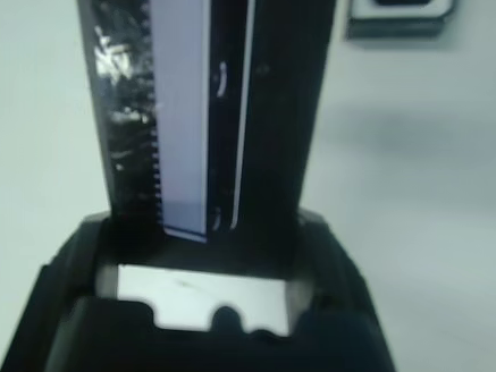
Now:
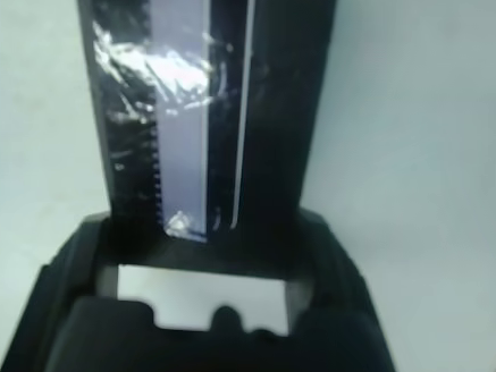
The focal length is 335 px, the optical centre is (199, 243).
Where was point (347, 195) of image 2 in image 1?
out of view
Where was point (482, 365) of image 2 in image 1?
out of view
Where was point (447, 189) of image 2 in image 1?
out of view
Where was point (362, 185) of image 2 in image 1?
out of view
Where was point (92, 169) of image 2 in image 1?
hidden
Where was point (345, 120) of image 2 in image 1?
[489, 69]
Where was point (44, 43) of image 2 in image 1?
hidden
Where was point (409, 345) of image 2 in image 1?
out of view
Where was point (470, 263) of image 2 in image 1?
out of view
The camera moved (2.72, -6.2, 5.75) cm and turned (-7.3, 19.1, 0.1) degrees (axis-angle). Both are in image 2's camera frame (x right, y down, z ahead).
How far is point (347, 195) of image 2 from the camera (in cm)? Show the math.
Match in image 1: out of view, so can't triangulate
Depth by eye ≈ 14.2 cm
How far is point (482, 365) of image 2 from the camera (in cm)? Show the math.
Match in image 1: out of view, so can't triangulate
Depth by eye ≈ 16.2 cm
